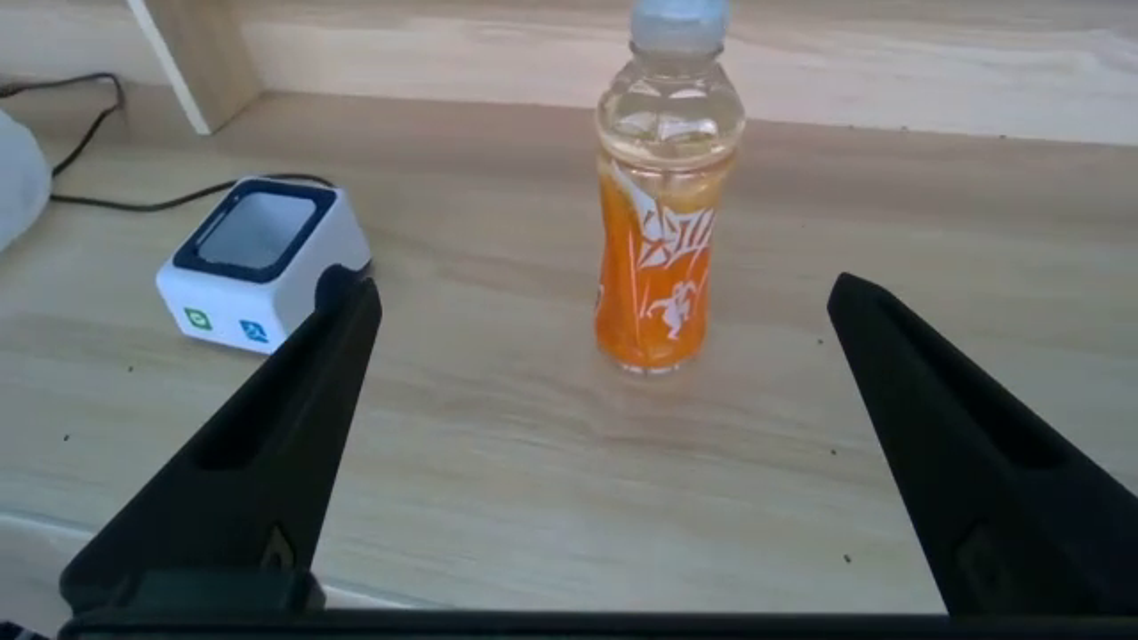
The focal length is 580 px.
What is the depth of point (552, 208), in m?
0.492
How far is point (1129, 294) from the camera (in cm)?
39.8
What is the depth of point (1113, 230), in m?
0.442
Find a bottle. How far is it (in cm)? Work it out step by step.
Pixel: (669, 109)
Endpoints: (601, 186), (722, 186)
Size in the image = 722 - 601 = 121 px
Physical size ≈ 5.4 cm
Distance = focal length * physical size / size in the image = 580 * 5.4 / 121 = 25.9 cm
